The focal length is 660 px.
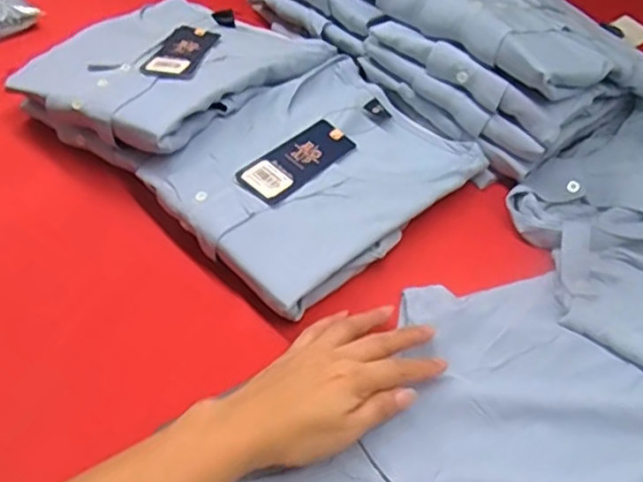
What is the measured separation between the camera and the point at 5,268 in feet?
1.872

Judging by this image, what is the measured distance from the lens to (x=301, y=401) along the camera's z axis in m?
0.412

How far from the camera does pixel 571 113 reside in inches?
22.28

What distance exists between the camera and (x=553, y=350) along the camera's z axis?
19.66 inches

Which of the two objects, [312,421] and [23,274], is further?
[23,274]

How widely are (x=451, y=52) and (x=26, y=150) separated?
17.13 inches

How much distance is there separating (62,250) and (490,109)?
40.2 centimetres

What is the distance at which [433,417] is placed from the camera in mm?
452

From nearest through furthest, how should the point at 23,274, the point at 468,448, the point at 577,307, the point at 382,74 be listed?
the point at 468,448, the point at 577,307, the point at 23,274, the point at 382,74

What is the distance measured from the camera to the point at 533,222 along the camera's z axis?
1.892 feet

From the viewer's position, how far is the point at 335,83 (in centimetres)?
69.3

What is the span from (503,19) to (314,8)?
0.252m

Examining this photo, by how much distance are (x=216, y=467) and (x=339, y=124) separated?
363 mm

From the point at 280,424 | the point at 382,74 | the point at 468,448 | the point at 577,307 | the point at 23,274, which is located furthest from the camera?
the point at 382,74

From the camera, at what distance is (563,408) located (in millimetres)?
466

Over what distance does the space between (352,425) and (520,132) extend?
0.312 meters

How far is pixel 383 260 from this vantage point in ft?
1.851

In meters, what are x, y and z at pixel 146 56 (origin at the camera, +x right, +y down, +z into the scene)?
(-0.172, -0.181, 0.649)

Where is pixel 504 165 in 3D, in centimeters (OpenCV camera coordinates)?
(17.0, -7.0, 61.3)

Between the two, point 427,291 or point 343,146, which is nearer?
point 427,291

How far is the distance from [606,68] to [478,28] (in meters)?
0.115

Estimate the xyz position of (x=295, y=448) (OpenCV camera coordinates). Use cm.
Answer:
(-1.6, 12.7, 40.6)

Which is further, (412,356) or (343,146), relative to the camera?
(343,146)
